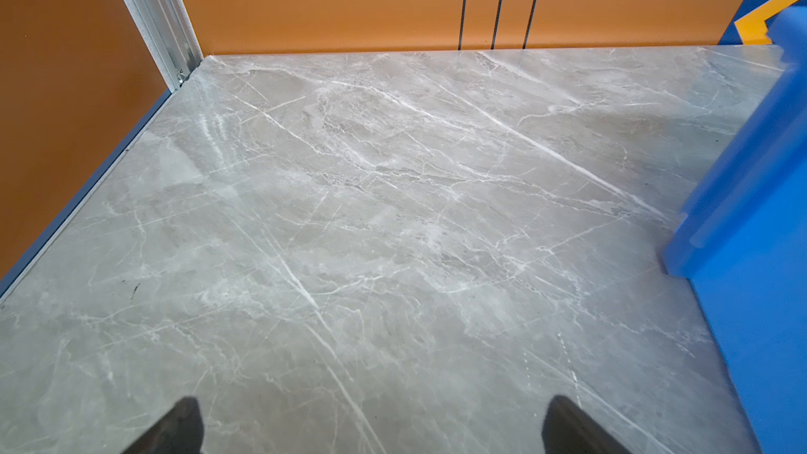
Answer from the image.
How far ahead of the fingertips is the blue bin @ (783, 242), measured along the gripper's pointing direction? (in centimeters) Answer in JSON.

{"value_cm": 5.2}

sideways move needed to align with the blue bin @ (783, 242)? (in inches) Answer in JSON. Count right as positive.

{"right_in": 6.1}

